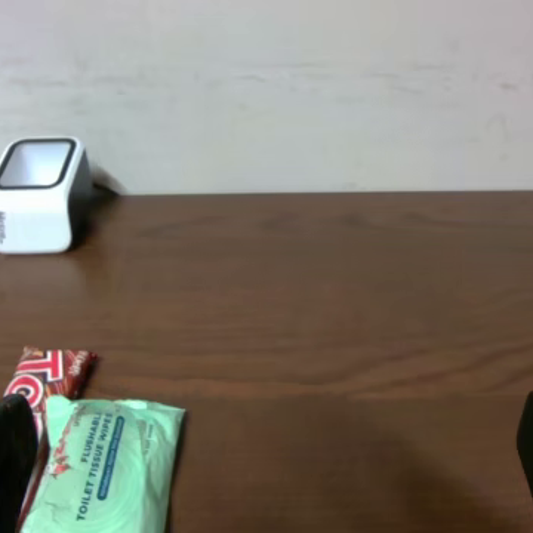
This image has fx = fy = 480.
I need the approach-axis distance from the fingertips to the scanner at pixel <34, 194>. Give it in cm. The scanner at pixel <34, 194>: 37.0 cm.
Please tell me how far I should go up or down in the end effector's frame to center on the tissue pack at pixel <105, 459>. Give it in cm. The gripper should go 11.8 cm down.
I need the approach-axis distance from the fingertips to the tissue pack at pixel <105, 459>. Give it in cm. The tissue pack at pixel <105, 459>: 10.5 cm.
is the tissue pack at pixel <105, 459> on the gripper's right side no
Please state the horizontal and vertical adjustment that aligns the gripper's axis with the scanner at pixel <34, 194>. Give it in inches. You'd move 9.0 in left and 2.3 in down.
